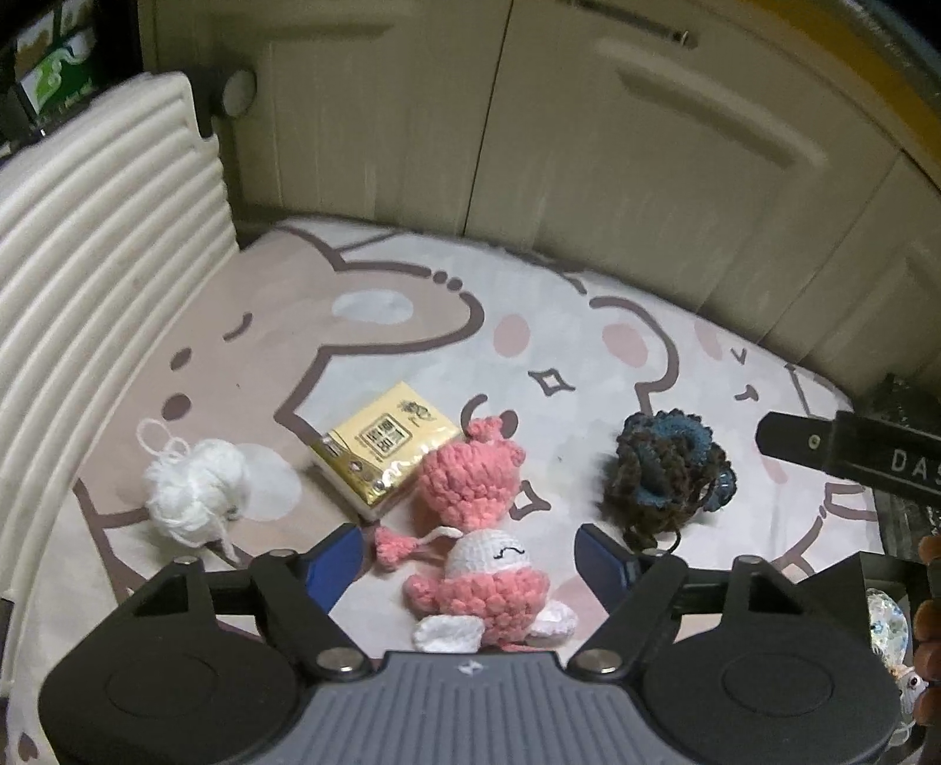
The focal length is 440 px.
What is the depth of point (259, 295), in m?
0.33
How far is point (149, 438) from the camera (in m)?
0.25
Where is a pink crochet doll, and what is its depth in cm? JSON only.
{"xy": [488, 598], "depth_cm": 18.4}
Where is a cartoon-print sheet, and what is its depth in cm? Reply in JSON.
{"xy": [315, 319], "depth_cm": 32.5}
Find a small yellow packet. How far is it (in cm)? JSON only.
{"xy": [374, 452], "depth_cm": 24.1}
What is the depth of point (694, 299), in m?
0.40
